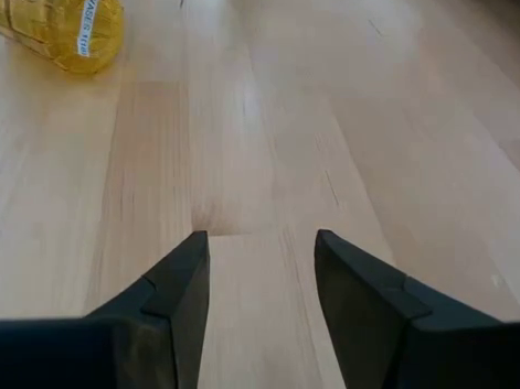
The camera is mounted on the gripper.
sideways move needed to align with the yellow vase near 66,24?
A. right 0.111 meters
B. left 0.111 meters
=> B
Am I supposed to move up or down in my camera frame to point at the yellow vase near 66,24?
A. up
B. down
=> A
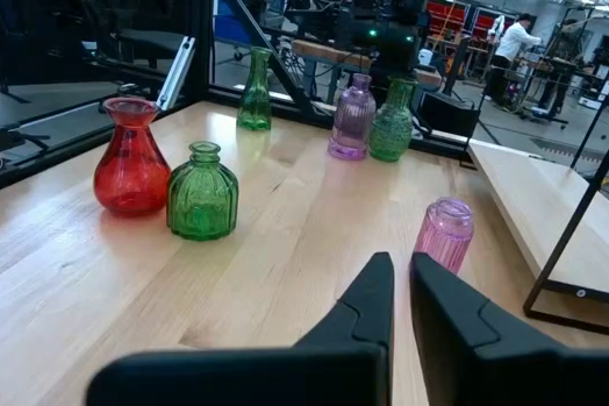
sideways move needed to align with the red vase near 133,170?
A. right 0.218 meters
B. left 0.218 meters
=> B
